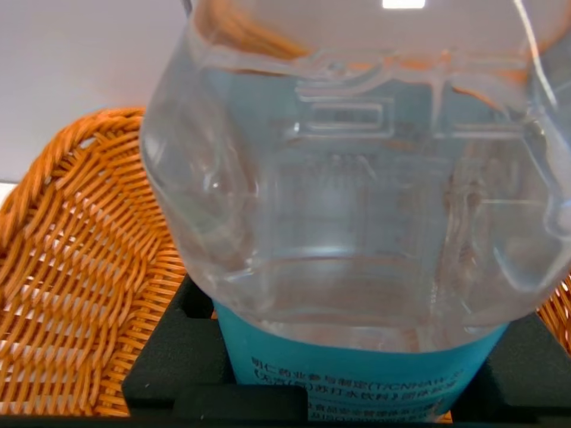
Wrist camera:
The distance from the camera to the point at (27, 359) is 18.4 centimetres.
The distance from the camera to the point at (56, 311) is 20.0 centimetres.
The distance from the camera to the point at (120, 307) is 23.2 centimetres.
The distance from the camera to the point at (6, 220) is 18.5 centimetres.
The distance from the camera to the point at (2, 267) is 17.9 centimetres.
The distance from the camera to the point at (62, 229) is 20.5 centimetres.
